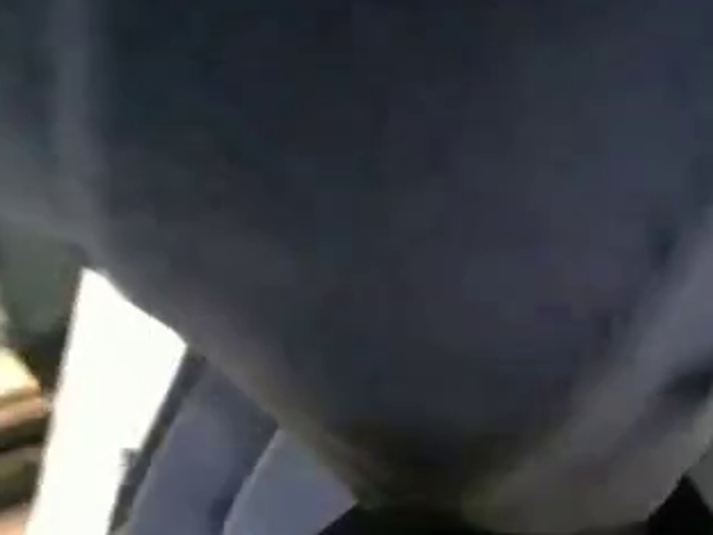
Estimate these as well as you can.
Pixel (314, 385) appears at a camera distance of 7 centimetres.
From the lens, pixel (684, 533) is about 6 centimetres away.
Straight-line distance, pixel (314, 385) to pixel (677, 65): 4 centimetres.
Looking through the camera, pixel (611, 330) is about 6 centimetres away.
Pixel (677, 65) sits 5 centimetres from the camera.
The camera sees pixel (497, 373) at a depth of 6 centimetres.
